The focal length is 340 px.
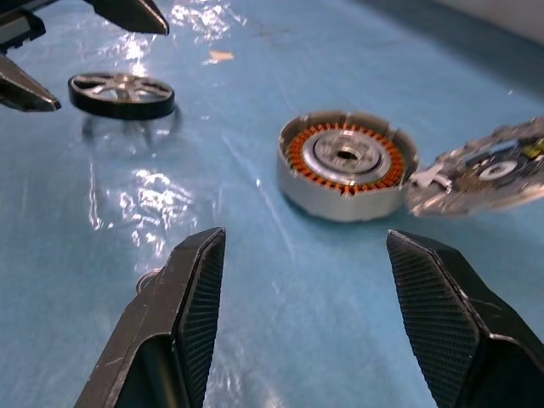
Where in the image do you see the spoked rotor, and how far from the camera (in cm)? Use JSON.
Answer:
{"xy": [121, 94], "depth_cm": 28.3}

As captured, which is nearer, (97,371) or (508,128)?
(97,371)

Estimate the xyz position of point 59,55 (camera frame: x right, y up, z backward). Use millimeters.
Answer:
(-227, 168, -368)

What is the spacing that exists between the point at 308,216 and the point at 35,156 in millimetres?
203

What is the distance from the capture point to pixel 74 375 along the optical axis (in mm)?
152

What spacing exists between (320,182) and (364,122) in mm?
66

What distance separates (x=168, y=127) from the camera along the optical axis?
0.283 meters

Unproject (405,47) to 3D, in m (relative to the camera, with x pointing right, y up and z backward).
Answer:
(0.181, 0.210, -0.437)

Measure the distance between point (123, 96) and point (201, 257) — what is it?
0.248m

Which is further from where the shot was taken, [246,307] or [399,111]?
[399,111]

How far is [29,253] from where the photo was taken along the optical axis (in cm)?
19.3

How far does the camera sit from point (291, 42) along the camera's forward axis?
429 mm

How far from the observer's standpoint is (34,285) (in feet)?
0.592

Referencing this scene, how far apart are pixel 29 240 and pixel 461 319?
0.725 feet

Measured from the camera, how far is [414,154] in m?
0.213

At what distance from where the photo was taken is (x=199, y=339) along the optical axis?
0.073 metres

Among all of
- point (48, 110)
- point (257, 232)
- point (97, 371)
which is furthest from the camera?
point (257, 232)

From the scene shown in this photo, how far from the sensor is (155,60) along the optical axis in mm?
371
